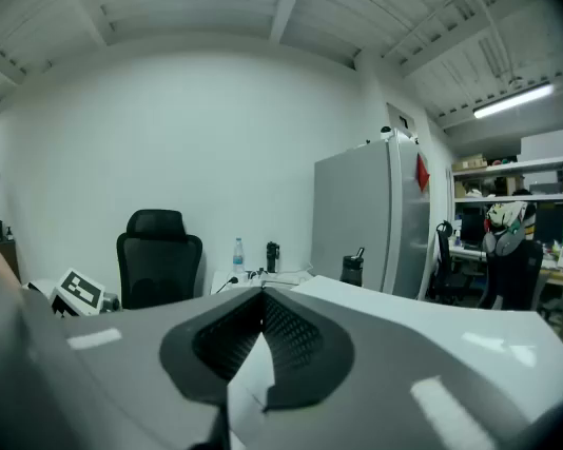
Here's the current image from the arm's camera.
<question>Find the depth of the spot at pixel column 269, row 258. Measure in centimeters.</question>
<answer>101.5 cm, roughly.</answer>
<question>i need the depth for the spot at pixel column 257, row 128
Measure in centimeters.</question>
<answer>Its depth is about 95.5 cm.</answer>
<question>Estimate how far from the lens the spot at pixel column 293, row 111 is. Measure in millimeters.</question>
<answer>Maybe 1022 mm.</answer>
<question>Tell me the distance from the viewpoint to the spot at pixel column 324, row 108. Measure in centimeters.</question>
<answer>The depth is 110.0 cm.</answer>
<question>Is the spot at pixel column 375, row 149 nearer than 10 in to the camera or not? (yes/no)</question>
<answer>No</answer>
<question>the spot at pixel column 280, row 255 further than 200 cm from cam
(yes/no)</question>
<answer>No</answer>
